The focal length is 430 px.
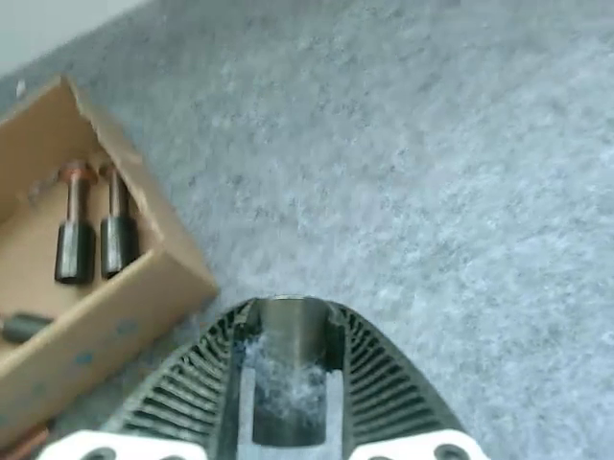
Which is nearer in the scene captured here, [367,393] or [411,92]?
[367,393]

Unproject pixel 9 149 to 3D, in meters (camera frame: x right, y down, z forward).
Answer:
(-0.183, -0.048, 0.256)

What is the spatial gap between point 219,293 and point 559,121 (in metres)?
0.179

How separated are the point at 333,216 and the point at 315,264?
1.04 inches

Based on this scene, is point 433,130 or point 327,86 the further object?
point 327,86

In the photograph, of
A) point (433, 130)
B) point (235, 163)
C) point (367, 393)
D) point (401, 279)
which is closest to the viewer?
point (367, 393)

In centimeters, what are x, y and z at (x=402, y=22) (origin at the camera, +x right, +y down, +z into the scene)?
(4.9, -12.2, 25.5)

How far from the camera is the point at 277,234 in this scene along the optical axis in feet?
0.719

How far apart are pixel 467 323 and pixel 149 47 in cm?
30.0

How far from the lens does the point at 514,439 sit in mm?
153

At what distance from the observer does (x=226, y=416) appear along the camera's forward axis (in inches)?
3.46

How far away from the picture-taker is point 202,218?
23.9cm

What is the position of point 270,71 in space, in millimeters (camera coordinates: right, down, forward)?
(-31, -100, 273)

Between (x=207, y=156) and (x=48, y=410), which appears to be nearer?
(x=48, y=410)

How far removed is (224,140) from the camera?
259 mm

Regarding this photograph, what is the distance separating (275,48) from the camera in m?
0.280

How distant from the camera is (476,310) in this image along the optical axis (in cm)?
17.5

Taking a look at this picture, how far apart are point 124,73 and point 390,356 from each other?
1.024 feet

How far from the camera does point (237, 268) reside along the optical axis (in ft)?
0.715

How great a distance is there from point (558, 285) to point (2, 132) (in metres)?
0.297

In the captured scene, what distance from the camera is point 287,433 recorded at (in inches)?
4.20

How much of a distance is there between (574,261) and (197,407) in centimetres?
15.3

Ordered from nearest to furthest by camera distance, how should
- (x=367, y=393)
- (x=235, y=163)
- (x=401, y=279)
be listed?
1. (x=367, y=393)
2. (x=401, y=279)
3. (x=235, y=163)
